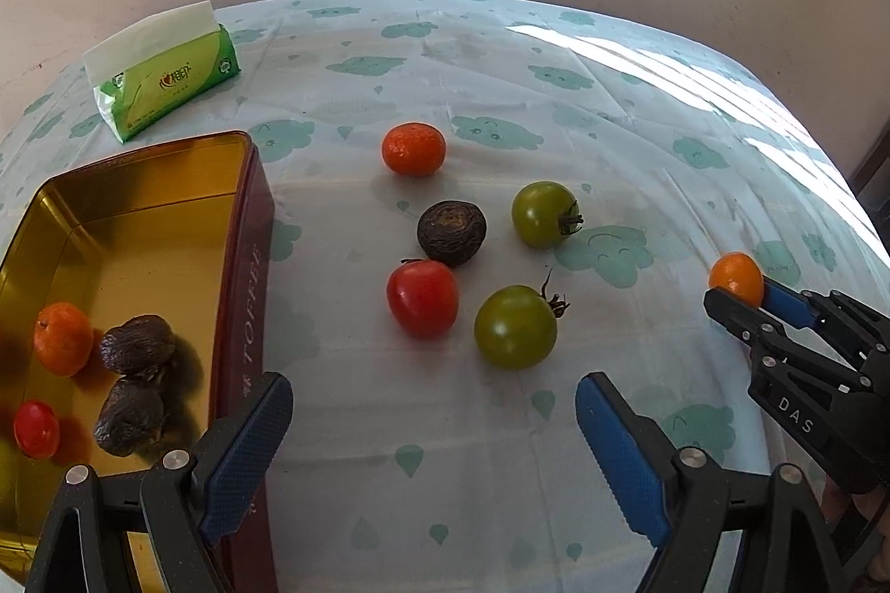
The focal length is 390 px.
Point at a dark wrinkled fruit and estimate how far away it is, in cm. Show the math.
Location: (452, 228)
Edge pixels: (420, 217), (481, 244)
Apparent span = √((481 - 420)² + (244 - 217)²) = 67 px
True span ≈ 3.4 cm
Depth = focal length × true span / apparent span = 390 × 3.4 / 67 = 19.8 cm
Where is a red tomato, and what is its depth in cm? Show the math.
Location: (421, 288)
Edge pixels: (420, 261), (425, 338)
Apparent span = √((425 - 420)² + (338 - 261)²) = 77 px
True span ≈ 3.4 cm
Depth = focal length × true span / apparent span = 390 × 3.4 / 77 = 17.2 cm
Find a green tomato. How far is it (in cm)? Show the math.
Location: (545, 211)
Edge pixels: (530, 184), (560, 243)
Apparent span = √((560 - 530)² + (243 - 184)²) = 66 px
True span ≈ 3.4 cm
Depth = focal length × true span / apparent span = 390 × 3.4 / 66 = 20.1 cm
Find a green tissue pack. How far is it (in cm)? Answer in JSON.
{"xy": [172, 55], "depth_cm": 24.7}
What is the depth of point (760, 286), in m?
0.16
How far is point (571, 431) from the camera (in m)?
0.16
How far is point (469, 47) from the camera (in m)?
0.36
